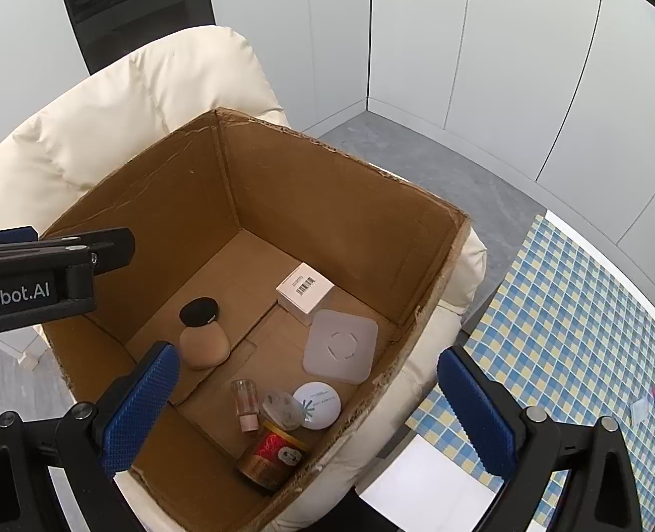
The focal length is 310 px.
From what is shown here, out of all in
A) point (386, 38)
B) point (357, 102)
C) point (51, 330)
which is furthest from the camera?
point (357, 102)

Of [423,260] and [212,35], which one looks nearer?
[423,260]

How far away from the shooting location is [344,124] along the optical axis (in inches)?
54.50

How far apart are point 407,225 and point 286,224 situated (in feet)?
0.582

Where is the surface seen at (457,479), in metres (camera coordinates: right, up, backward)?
(0.145, -0.231, -0.256)

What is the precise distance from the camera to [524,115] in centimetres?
91.1

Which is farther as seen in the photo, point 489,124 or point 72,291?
point 489,124

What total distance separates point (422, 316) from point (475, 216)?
1035mm

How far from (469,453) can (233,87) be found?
0.559 metres

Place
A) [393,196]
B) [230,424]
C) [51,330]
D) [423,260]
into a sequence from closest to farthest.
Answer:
[51,330] < [393,196] < [423,260] < [230,424]

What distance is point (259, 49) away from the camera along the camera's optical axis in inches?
31.72

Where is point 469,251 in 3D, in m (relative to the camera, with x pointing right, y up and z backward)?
(0.177, 0.017, -0.358)

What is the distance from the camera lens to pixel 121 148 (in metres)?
0.331

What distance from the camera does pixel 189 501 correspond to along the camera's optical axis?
0.133 m

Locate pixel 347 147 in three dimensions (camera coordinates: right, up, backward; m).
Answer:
(0.093, 0.513, -1.281)

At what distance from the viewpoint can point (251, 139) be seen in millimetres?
316

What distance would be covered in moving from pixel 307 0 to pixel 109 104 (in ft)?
2.905

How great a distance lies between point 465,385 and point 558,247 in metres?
0.484

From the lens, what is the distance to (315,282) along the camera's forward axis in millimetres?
378

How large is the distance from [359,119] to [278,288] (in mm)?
1297

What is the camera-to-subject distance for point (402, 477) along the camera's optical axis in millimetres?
263

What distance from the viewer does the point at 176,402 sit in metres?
0.325

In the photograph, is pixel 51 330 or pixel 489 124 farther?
pixel 489 124
